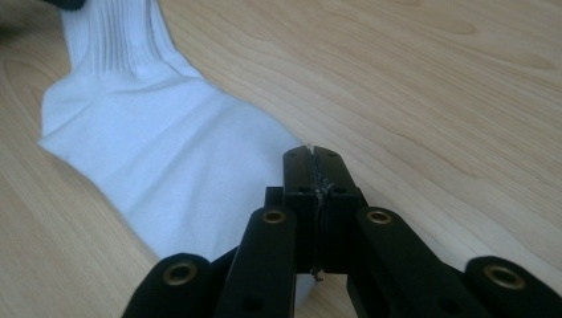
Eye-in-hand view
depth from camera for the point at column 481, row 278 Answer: Its depth is about 0.055 metres.
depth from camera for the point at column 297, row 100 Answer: Its depth is about 0.182 metres.
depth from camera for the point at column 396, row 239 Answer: Its depth is about 0.064 metres.
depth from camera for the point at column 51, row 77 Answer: Its depth is about 0.202 metres.
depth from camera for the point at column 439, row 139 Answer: Its depth is about 0.166 metres.
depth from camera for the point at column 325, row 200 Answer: Its depth is about 0.080 metres.
